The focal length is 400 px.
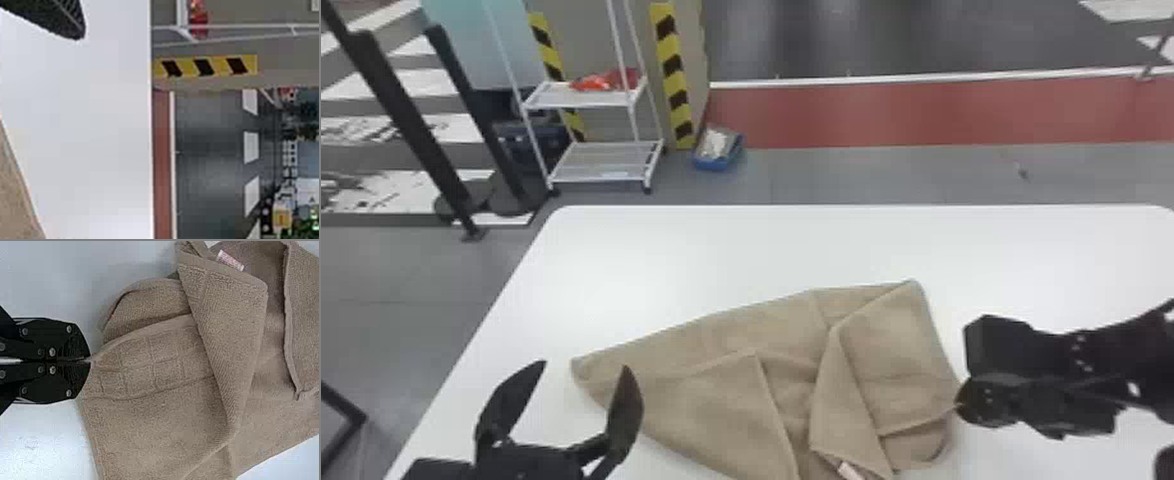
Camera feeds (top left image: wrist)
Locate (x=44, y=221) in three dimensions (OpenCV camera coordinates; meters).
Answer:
(-0.111, 0.102, 0.419)

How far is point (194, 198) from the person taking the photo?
12.568 feet

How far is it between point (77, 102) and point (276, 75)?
80.03 inches

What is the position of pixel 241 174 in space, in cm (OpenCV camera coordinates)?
(137.8, 91.8, 649.8)

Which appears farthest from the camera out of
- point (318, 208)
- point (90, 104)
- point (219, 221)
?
point (318, 208)

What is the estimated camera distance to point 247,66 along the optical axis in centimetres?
219.7

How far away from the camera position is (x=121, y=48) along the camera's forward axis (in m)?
0.595

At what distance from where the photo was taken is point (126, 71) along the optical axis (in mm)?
609

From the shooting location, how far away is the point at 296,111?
918.8 centimetres

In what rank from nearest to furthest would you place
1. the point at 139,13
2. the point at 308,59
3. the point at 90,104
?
the point at 90,104, the point at 139,13, the point at 308,59

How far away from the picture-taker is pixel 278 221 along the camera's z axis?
878.8cm

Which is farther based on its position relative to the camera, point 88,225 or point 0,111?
point 88,225

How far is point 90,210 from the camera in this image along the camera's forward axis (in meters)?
0.500

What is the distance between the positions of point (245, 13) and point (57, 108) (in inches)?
77.28

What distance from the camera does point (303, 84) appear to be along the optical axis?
8.796 feet

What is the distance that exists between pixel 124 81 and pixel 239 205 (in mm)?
5875

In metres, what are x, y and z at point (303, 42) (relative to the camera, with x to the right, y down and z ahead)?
(0.785, -0.424, 2.078)

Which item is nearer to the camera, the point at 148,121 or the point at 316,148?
the point at 148,121

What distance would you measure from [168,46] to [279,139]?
7.772 metres

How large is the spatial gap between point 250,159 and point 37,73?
7248 millimetres

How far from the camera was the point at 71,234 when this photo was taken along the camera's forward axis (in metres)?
0.461

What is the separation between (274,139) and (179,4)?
27.422 ft
